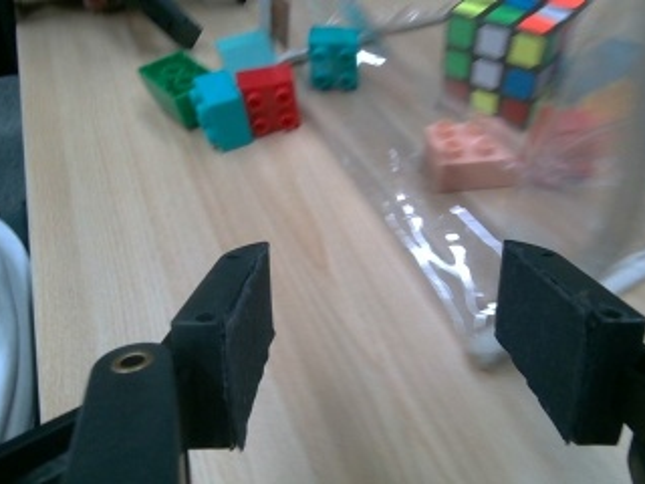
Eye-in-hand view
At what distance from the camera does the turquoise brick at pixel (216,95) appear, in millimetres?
Approx. 232 millimetres
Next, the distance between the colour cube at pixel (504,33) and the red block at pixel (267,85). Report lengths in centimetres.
Approx. 12.6 centimetres
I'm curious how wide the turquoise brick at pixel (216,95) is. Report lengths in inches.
Approx. 1.0 inches
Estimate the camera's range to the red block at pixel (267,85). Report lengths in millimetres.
Approx. 237 millimetres
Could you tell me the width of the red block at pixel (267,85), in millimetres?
Approx. 27 millimetres
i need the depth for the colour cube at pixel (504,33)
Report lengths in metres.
Approx. 0.219 metres
